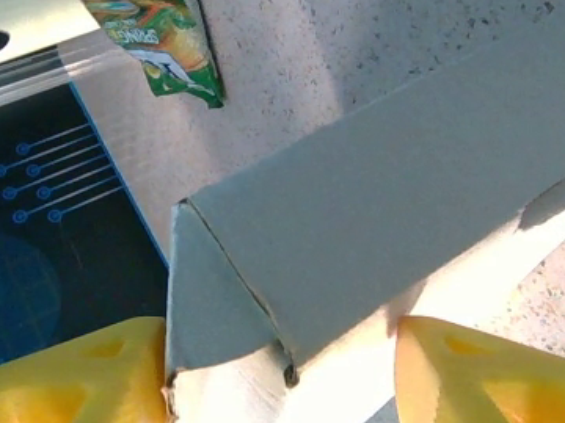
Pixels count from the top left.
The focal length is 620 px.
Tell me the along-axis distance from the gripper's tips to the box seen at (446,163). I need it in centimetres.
1.8 centimetres.
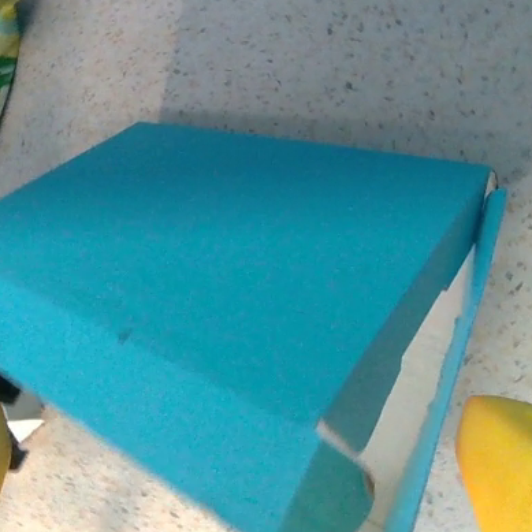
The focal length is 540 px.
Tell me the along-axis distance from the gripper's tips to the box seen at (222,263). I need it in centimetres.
8.4 centimetres.
